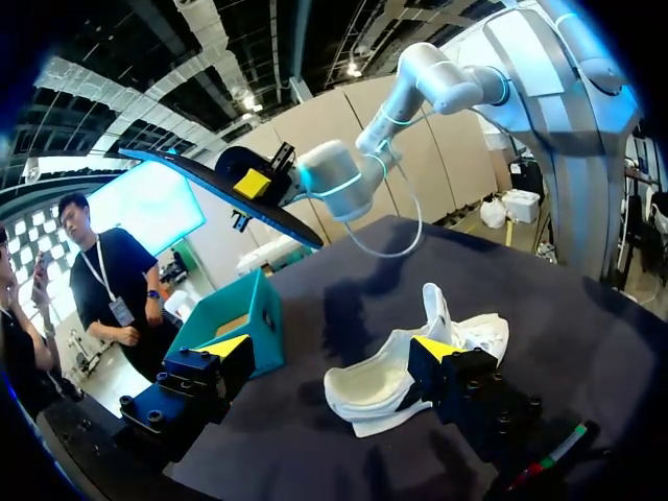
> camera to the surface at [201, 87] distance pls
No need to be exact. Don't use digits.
Three hundred sixty-four centimetres
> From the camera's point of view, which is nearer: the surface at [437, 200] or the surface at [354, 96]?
The surface at [354, 96]
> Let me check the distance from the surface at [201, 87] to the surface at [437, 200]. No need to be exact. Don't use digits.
Five hundred ninety-nine centimetres
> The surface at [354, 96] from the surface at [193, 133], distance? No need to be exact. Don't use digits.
Five hundred seventy-two centimetres
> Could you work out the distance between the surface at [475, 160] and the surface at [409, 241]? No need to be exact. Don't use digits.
Two hundred forty-seven centimetres
